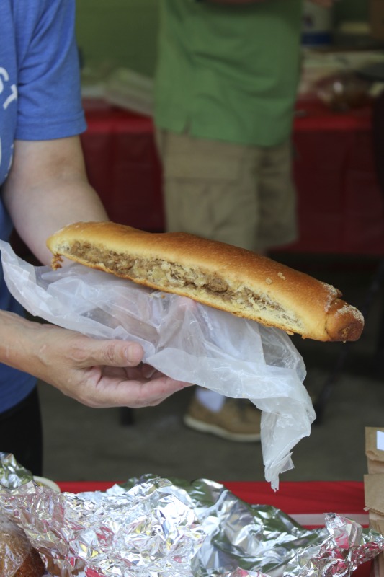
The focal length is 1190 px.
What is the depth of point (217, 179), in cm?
304.7
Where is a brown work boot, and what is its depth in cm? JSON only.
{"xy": [226, 420], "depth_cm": 334.8}
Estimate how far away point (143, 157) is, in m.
3.654
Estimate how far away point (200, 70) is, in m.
2.919
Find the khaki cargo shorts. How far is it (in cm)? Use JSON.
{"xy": [228, 190], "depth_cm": 305.5}
